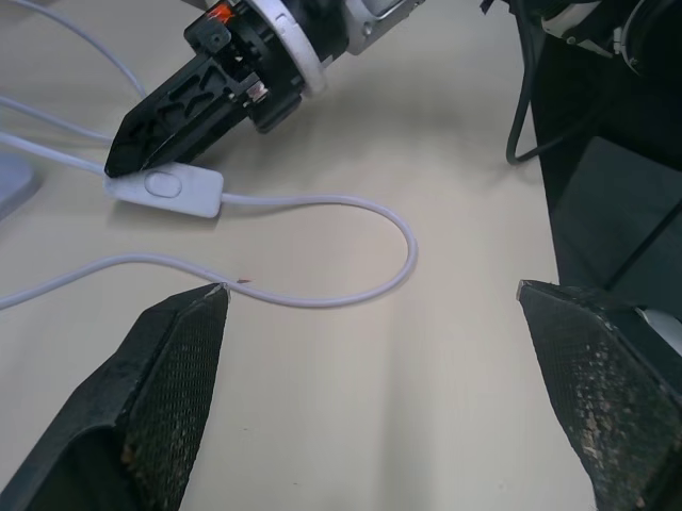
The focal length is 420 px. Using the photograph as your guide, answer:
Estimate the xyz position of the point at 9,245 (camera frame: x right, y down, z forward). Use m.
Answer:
(-0.164, -0.006, 0.205)

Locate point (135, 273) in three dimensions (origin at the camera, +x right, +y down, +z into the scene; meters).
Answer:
(-0.099, 0.008, 0.202)

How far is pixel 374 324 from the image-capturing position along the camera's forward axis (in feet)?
0.653

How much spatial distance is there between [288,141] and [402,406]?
18.4 centimetres

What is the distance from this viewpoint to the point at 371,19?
0.733 feet

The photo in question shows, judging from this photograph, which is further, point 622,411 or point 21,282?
point 21,282

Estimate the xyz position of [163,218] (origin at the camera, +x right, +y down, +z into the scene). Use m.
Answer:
(-0.094, -0.021, 0.223)

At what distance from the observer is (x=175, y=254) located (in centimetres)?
21.0

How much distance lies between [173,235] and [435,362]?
14.5cm

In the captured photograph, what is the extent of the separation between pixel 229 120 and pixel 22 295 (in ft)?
0.420

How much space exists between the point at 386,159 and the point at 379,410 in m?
0.165

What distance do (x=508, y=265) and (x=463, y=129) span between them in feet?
0.406

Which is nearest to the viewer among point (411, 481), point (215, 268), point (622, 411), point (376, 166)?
point (622, 411)

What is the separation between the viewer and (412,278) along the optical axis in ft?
0.716

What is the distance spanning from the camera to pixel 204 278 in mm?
206

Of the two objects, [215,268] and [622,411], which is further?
[215,268]

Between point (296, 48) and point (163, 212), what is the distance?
11.0 cm

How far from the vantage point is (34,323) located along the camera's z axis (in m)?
0.182

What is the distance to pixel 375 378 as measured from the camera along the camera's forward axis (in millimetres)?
182

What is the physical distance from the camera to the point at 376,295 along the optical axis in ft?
0.686

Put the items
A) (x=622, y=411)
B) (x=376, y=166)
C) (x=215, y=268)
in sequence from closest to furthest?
(x=622, y=411) < (x=215, y=268) < (x=376, y=166)

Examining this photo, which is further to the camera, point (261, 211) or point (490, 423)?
point (261, 211)

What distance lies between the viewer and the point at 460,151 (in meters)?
0.290
